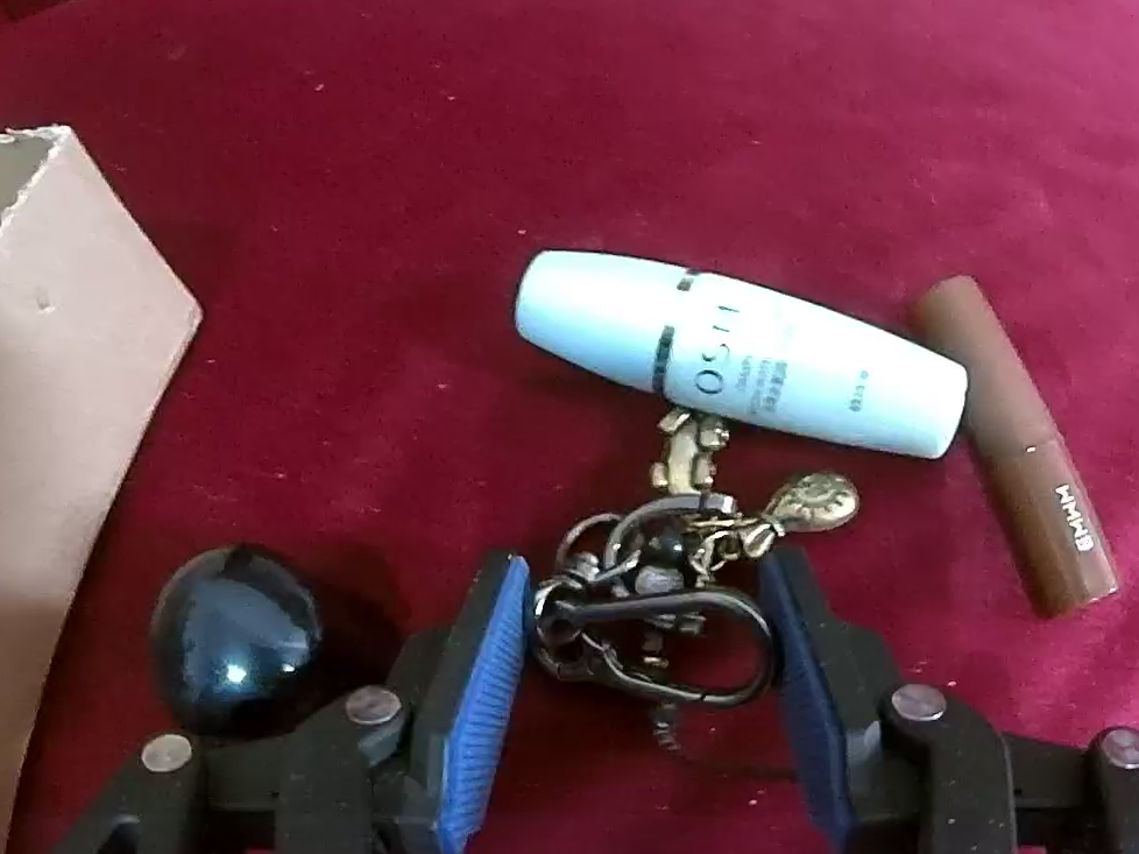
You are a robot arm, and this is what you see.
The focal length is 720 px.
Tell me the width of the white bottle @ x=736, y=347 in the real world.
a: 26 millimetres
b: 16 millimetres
a
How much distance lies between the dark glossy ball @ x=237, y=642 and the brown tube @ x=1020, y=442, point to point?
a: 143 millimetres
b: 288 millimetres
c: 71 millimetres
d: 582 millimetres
a
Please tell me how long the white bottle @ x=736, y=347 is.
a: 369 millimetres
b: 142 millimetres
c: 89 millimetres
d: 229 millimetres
c
